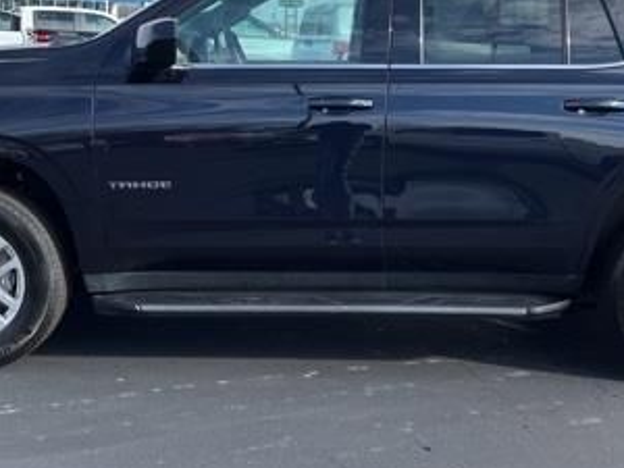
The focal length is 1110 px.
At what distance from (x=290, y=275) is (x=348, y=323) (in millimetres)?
988

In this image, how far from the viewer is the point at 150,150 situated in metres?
4.68

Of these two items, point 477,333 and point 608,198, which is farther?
point 477,333

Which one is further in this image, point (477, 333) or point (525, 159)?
point (477, 333)

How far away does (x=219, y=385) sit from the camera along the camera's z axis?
477cm

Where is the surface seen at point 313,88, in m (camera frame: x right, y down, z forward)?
(0.00, -0.61, 4.63)

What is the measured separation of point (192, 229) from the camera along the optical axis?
4.76 metres

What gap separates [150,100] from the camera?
184 inches

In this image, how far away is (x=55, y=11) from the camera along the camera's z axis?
3179 cm

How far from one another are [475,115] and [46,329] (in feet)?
6.77

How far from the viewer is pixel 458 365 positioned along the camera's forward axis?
5.08 meters

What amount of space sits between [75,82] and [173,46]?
1.48 feet

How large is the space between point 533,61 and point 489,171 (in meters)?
0.52

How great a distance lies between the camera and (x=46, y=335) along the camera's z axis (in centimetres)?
496

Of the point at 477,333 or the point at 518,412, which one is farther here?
the point at 477,333

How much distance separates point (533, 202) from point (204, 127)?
4.66 feet

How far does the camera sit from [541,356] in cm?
522

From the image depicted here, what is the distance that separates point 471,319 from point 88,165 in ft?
7.23

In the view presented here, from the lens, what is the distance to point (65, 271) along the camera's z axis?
491 centimetres

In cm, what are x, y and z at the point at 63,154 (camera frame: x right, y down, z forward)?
(-104, -33, 468)

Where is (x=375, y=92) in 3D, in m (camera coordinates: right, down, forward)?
(0.27, -0.59, 4.61)
